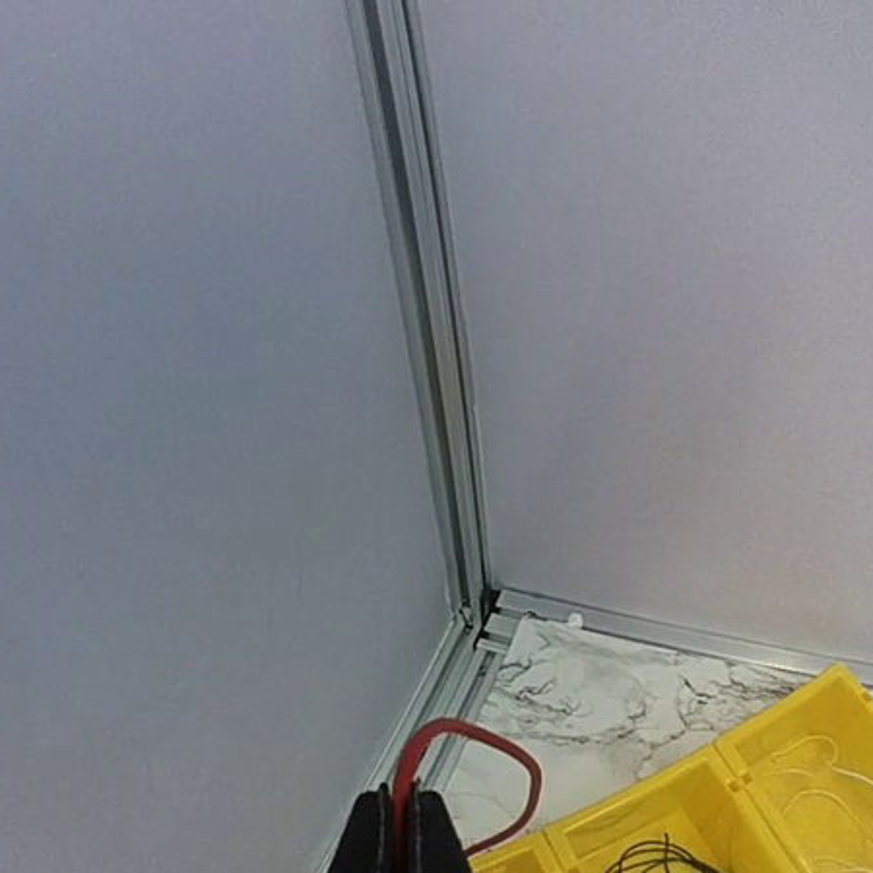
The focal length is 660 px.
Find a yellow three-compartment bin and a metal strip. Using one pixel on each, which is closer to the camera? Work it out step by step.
Yellow three-compartment bin: at (811, 804), depth ≈ 36.5 cm
Metal strip: at (385, 24), depth ≈ 30.6 cm
Depths: 30.6 < 36.5
Closer: metal strip
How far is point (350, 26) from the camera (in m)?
0.308
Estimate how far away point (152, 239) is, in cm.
22.9
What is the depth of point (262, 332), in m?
0.302
